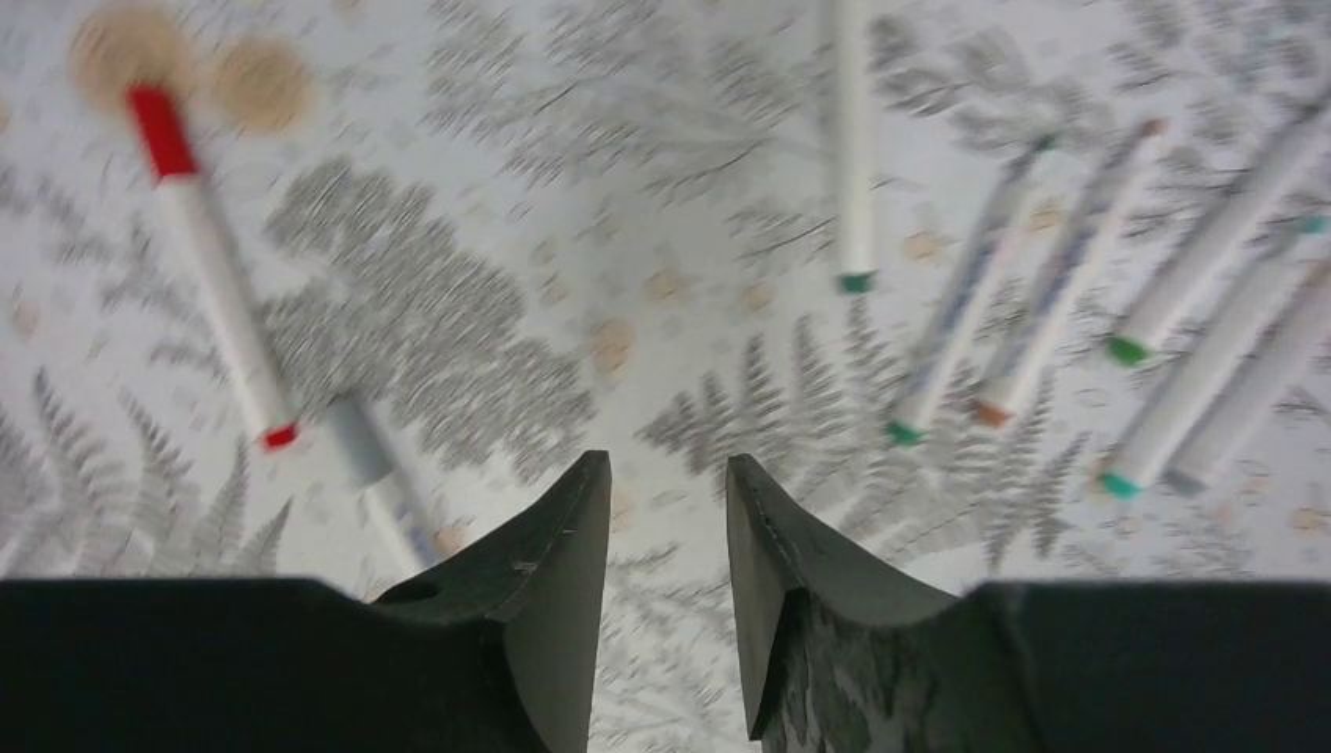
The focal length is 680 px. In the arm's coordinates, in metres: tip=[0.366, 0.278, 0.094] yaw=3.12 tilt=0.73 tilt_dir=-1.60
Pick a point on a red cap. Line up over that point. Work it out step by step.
Red cap: pixel (149, 98)
Where the gripper would land: (671, 400)
Offset right in the image ≈ -0.167 m
Offset up in the image ≈ 0.101 m
Image right, in the arm's axes = (cos(yaw), sin(yaw)) = (cos(3.12), sin(3.12)) = (-1.000, 0.022)
Image up, in the arm's axes = (-sin(yaw), cos(yaw)) = (-0.022, -1.000)
Move = offset right · image right + offset up · image up = -0.167 · (-1.000, 0.022) + 0.101 · (-0.022, -1.000) = (0.165, -0.105) m
New position = tip + move = (0.366, 0.278) + (0.165, -0.105) = (0.531, 0.173) m
Distance to move = √(0.165² + (-0.105)²) = 0.196 m
Lined up to begin with (within 0.02 m)? 0.196 ≥ 0.02, so no
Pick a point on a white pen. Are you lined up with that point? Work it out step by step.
White pen: pixel (1088, 236)
Where the gripper would land: (671, 400)
Offset right in the image ≈ 0.143 m
Offset up in the image ≈ 0.055 m
Image right, in the arm's axes = (cos(yaw), sin(yaw)) = (cos(3.12), sin(3.12)) = (-1.000, 0.022)
Image up, in the arm's axes = (-sin(yaw), cos(yaw)) = (-0.022, -1.000)
Move = offset right · image right + offset up · image up = 0.143 · (-1.000, 0.022) + 0.055 · (-0.022, -1.000) = (-0.144, -0.052) m
New position = tip + move = (0.366, 0.278) + (-0.144, -0.052) = (0.222, 0.226) m
Distance to move = √((-0.144)² + (-0.052)²) = 0.153 m
Lined up (within 0.02 m)? 0.153 ≥ 0.02, so no
